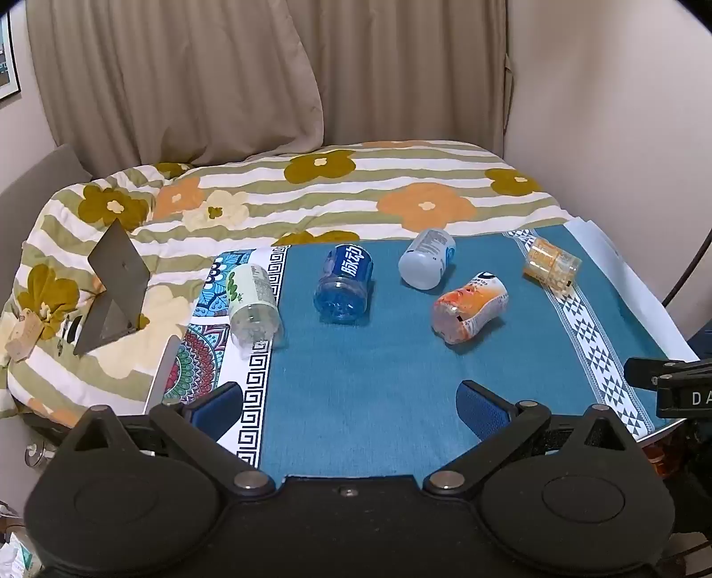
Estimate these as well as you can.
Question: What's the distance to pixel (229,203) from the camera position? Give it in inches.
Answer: 42.0 in

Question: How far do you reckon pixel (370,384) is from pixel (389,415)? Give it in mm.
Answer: 42 mm

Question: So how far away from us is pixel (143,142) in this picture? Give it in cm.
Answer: 121.5 cm

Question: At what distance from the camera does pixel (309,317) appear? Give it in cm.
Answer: 43.3 cm

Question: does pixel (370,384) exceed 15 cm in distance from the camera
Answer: yes

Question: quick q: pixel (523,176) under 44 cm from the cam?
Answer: no

